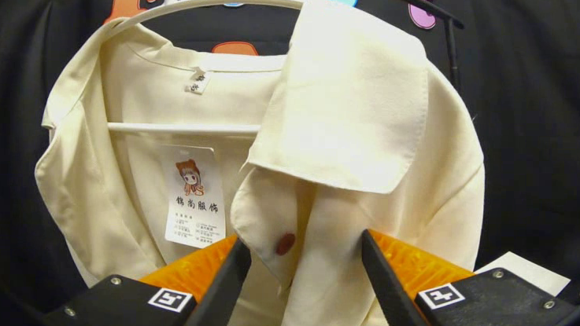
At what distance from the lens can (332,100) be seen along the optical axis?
0.320ft

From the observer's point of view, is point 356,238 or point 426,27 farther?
point 426,27

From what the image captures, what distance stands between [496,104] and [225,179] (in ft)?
4.625

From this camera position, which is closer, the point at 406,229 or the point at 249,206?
the point at 249,206

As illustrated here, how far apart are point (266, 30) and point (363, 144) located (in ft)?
2.672

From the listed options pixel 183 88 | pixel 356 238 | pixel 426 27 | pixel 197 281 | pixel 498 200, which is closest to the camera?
pixel 197 281

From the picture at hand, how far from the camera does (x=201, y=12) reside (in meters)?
0.675

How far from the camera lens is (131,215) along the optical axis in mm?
202

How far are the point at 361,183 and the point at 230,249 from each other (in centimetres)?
7.6

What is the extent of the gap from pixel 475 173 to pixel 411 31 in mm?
1013

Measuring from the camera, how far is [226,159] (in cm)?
15.7

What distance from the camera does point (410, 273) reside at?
0.281ft

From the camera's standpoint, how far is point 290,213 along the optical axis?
123 mm

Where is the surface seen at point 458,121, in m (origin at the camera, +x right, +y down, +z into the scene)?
(0.091, -0.022, 0.112)

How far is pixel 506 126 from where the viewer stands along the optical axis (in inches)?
35.71

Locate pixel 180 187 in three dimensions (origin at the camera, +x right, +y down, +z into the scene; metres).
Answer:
(-0.081, 0.023, 0.175)

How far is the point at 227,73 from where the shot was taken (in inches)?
6.18

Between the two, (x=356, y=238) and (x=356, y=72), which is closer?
(x=356, y=72)

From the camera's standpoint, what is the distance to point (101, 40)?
5.41 inches

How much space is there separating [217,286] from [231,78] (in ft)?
0.457

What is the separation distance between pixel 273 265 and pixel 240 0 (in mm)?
193

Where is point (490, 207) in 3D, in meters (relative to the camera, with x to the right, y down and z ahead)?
(1.129, 0.357, 1.077)

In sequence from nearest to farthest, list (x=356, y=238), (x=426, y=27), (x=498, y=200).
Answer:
1. (x=356, y=238)
2. (x=426, y=27)
3. (x=498, y=200)
